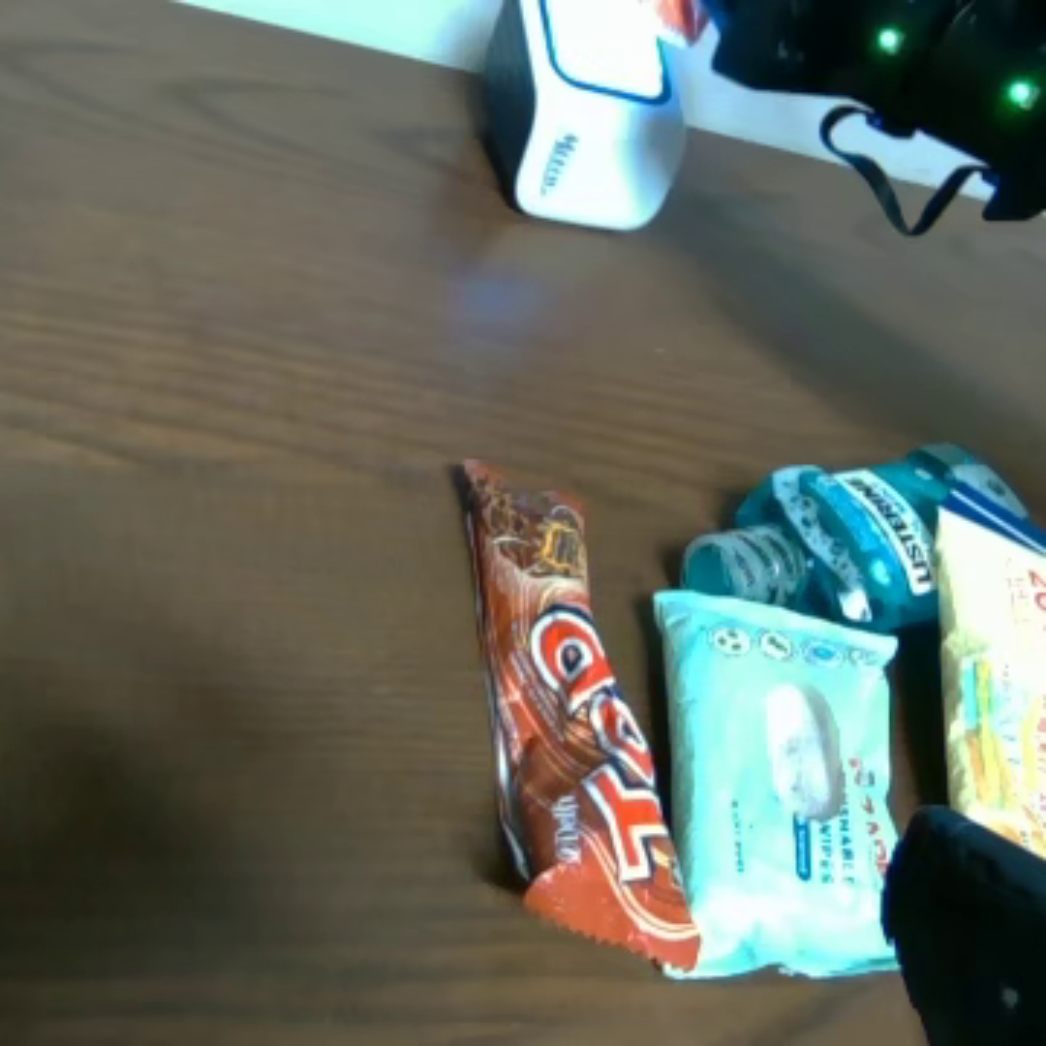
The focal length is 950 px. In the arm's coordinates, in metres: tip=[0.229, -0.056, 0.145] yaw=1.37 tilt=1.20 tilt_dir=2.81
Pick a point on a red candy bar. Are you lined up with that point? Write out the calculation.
Red candy bar: pixel (576, 774)
Where the gripper would land if it went straight down: below the picture
Offset right in the picture ≈ 0.090 m
Offset up in the picture ≈ 0.087 m
Picture right, in the arm's axes = (cos(yaw), sin(yaw)) = (cos(1.37), sin(1.37)) = (0.199, 0.980)
Picture up, in the arm's axes = (-sin(yaw), cos(yaw)) = (-0.980, 0.199)
Move = offset right · picture right + offset up · picture up = 0.090 · (0.199, 0.980) + 0.087 · (-0.980, 0.199) = (-0.067, 0.106) m
Goal = tip + move = (0.229, -0.056) + (-0.067, 0.106) = (0.162, 0.050) m
Distance to move = √((-0.067)² + 0.106²) = 0.125 m
Lined up (within 0.02 m)? 0.125 ≥ 0.02, so no
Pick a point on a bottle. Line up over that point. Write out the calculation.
Bottle: pixel (820, 553)
Where the gripper would land if it went straight down: below the picture
Offset right in the picture ≈ 0.190 m
Offset up in the picture ≈ 0.183 m
Picture right, in the arm's axes = (cos(yaw), sin(yaw)) = (cos(1.37), sin(1.37)) = (0.199, 0.980)
Picture up, in the arm's axes = (-sin(yaw), cos(yaw)) = (-0.980, 0.199)
Move = offset right · picture right + offset up · picture up = 0.190 · (0.199, 0.980) + 0.183 · (-0.980, 0.199) = (-0.142, 0.223) m
Goal = tip + move = (0.229, -0.056) + (-0.142, 0.223) = (0.087, 0.167) m
Distance to move = √((-0.142)² + 0.223²) = 0.264 m
Lined up before the move (within 0.02 m)? 0.264 ≥ 0.02, so no
